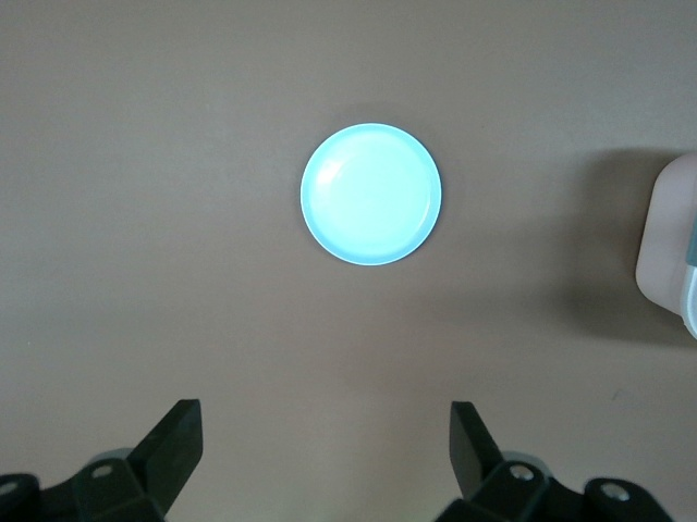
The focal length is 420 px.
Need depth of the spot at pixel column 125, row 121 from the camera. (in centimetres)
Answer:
That's 58.3 cm.
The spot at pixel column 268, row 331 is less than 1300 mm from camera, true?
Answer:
Yes
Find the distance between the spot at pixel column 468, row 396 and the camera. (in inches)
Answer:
Its depth is about 24.2 in.
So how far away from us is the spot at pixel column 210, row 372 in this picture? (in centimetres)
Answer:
It's about 63.9 cm away.
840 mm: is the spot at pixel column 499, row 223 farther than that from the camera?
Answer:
No
